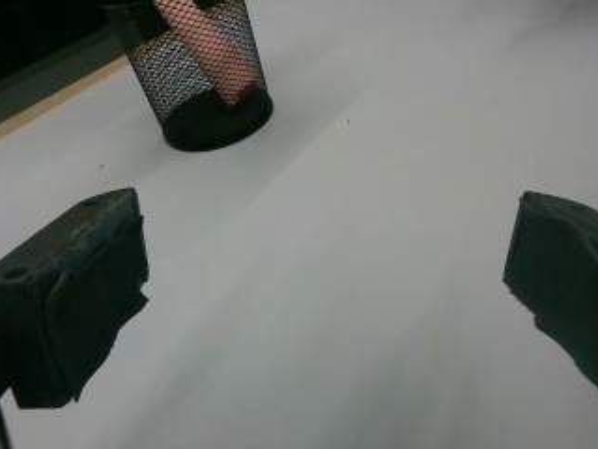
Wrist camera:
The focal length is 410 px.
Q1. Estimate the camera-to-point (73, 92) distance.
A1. 45.7 cm

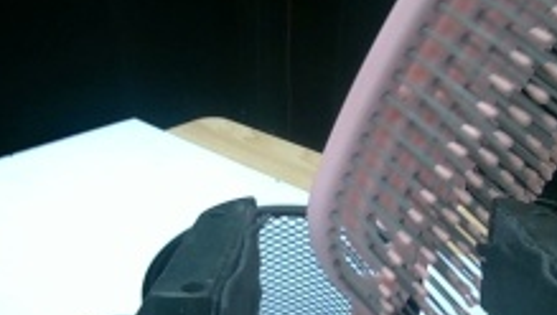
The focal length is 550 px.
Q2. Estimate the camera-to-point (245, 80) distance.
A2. 145.2 cm

